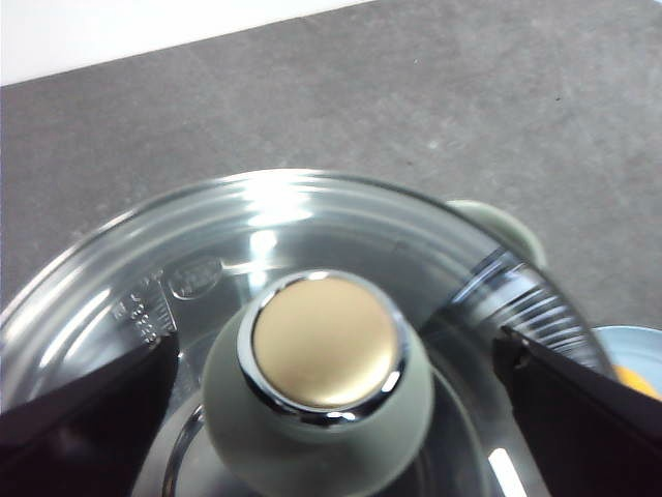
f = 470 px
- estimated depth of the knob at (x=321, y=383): 12.2 cm
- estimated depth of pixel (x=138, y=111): 47.5 cm
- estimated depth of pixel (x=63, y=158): 42.9 cm
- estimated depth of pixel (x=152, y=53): 54.1 cm
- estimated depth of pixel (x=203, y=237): 22.3 cm
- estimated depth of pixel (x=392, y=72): 55.5 cm
